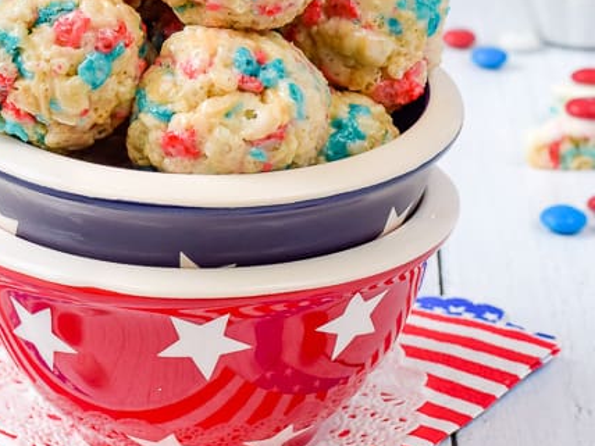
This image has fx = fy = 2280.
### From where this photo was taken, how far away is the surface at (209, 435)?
0.530 metres.

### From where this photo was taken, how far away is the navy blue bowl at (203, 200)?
0.496 metres.

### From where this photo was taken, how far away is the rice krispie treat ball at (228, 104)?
0.504 metres.

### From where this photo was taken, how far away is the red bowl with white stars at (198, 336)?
0.513 metres.

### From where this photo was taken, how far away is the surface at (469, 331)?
0.614 metres.

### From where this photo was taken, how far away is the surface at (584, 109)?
0.733 metres.

